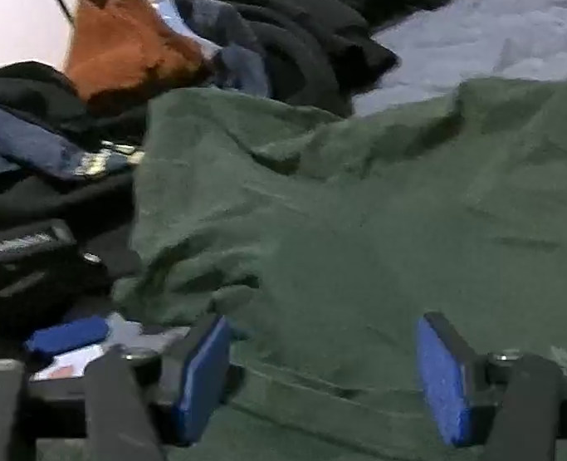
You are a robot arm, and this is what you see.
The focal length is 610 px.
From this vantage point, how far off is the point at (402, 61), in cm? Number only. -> 56.1
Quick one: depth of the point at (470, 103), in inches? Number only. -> 15.6
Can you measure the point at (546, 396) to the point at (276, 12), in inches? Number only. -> 20.2
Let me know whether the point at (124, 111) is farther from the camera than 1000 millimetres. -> Nope
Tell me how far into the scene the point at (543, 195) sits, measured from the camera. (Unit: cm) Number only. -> 31.6
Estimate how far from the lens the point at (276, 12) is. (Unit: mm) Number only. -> 541
